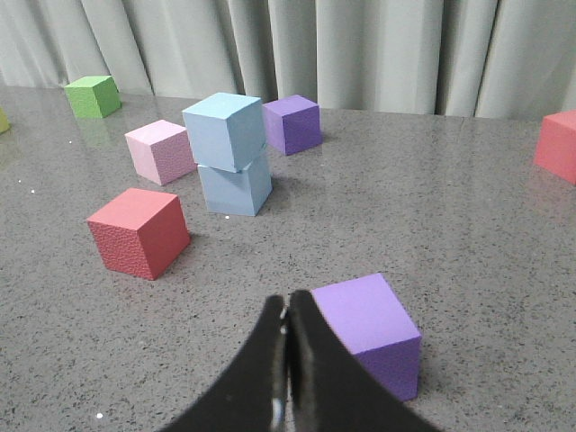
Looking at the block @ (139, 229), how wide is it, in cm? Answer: 8.5 centimeters.
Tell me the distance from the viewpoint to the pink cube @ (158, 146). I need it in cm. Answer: 55.9 centimeters.
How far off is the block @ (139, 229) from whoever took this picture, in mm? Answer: 396 millimeters.
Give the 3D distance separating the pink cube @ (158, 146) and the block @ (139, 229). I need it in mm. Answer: 192 millimeters.
